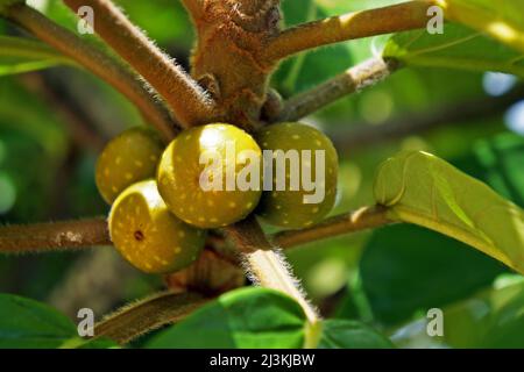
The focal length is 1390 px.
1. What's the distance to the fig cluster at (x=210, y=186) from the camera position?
~28.4 centimetres
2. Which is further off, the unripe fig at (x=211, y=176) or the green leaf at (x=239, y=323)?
the unripe fig
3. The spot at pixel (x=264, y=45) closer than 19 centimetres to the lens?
no
